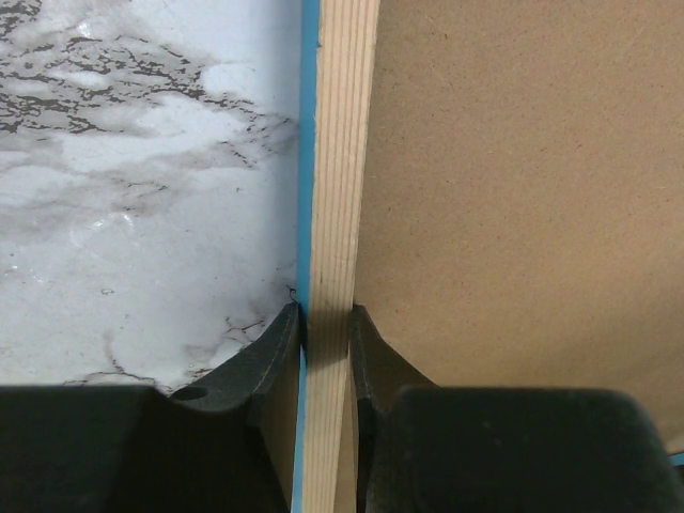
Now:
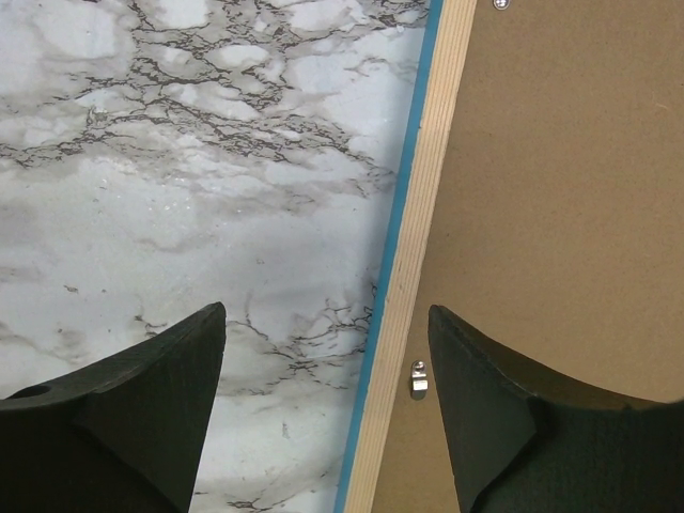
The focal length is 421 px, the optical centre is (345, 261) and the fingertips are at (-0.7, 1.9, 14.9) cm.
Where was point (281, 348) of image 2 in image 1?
[180, 386]
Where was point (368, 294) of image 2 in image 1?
[286, 299]
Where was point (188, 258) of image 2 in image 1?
out of view
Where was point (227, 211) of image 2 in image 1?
[18, 229]
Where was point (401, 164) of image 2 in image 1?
[301, 104]
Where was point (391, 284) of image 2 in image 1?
[313, 286]
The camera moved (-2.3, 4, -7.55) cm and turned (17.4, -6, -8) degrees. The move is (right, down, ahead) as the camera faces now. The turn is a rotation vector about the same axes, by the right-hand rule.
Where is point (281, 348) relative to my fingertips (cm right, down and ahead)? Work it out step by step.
Same point in image 1: (180, 386)
Lens distortion: small
Corrected for the turn = (180, 386) rotated by (-17.4, 6, 8) degrees = (183, 509)
Parallax in y = 509 − 348 = 161 px
Pixels from centre = 509 − 261 = 248 px
Depth = (focal length × move down − pixels from centre × move ahead) / parallax = (421 × 4 − 248 × (-7.55)) / 161 = (1684 − (-1872.4)) / 161 = 3556.4 / 161 = 22.1 cm
Right of the camera = (x − centre x) × depth / focal length = (281 − 345) × 22.1 / 421 = -3.4 cm
Down from the camera = (y − centre y) × depth / focal length = (348 − 261) × 22.1 / 421 = 4.6 cm
Offset = (right, down, depth) − fingertips = (-3.4, 4.6, 22.1) − (-0.7, 1.9, 14.9) = (-2.7, 2.7, 7.2) cm
Would the fingertips close on that exact spot? no
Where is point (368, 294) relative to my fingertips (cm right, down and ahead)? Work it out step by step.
Same point in image 1: (286, 299)
Lens distortion: small
Corrected for the turn = (286, 299) rotated by (-17.4, 6, 8) degrees = (314, 428)
Parallax in y = 428 − 294 = 134 px
Pixels from centre = 428 − 261 = 167 px
Depth = (focal length × move down − pixels from centre × move ahead) / parallax = (421 × 4 − 167 × (-7.55)) / 134 = (1684 − (-1260.85)) / 134 = 2944.85 / 134 = 22.0 cm
Right of the camera = (x − centre x) × depth / focal length = (368 − 345) × 22.0 / 421 = 1.2 cm
Down from the camera = (y − centre y) × depth / focal length = (294 − 261) × 22.0 / 421 = 1.7 cm
Offset = (right, down, depth) − fingertips = (1.2, 1.7, 22.0) − (-0.7, 1.9, 14.9) = (1.9, -0.2, 7.1) cm
Would the fingertips close on that exact spot? no
